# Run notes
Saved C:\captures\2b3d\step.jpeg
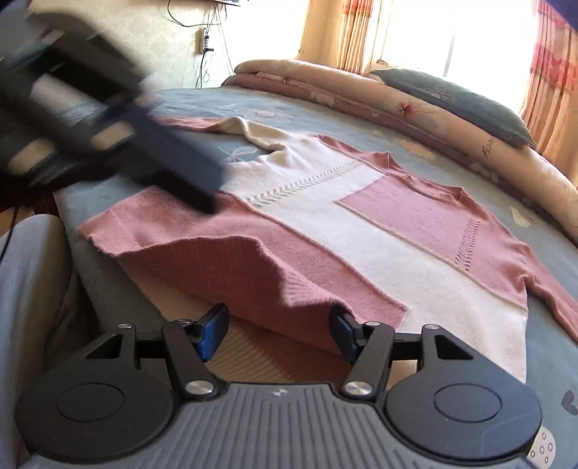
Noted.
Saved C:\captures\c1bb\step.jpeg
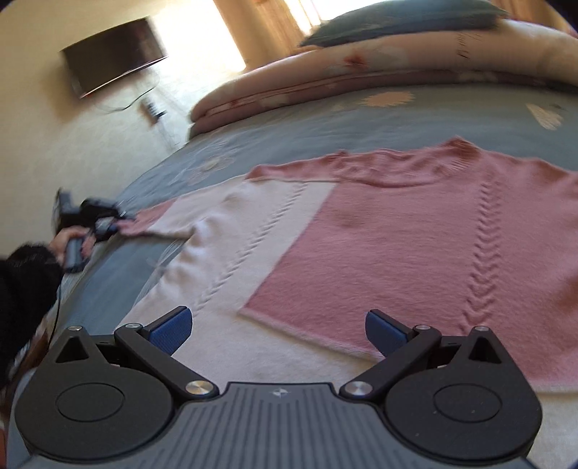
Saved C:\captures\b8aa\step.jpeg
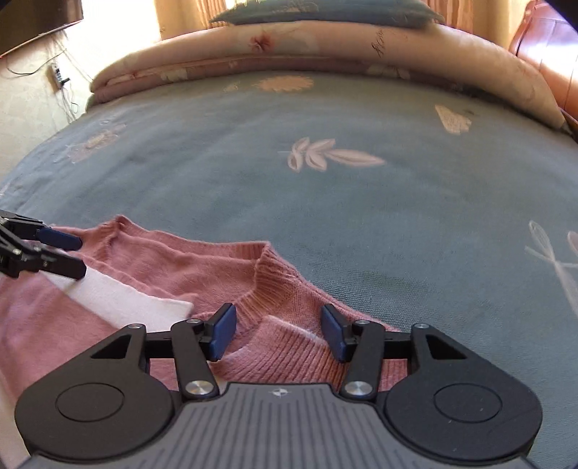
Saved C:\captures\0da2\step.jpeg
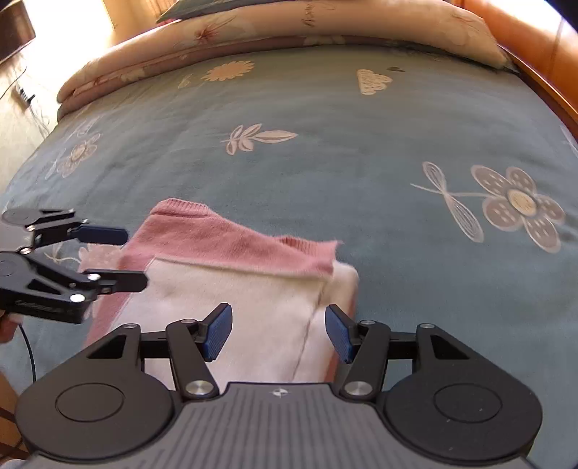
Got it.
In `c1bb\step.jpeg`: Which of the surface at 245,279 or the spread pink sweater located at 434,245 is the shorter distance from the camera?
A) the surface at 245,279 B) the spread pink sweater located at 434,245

B

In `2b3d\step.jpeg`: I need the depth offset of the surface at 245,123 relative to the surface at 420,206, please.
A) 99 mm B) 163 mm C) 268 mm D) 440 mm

A

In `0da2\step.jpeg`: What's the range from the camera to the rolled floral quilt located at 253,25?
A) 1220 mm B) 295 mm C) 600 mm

C

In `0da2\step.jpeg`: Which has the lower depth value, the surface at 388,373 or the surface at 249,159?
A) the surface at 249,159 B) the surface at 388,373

B

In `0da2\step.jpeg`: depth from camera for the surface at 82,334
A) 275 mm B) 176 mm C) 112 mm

A

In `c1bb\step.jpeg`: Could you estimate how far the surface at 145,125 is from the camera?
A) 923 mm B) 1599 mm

B

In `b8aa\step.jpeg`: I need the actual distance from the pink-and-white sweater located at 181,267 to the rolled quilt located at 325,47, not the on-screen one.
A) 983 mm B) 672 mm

B

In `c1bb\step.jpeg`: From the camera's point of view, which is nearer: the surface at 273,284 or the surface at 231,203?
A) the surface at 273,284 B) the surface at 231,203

A

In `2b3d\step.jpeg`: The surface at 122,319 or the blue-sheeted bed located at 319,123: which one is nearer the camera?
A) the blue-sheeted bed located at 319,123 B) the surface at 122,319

B

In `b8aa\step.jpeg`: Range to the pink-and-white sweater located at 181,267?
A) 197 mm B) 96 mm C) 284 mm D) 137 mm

A

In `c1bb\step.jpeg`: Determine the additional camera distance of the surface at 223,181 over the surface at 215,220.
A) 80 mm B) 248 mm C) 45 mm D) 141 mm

D

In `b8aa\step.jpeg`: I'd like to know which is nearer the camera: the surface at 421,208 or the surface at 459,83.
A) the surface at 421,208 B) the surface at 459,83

A

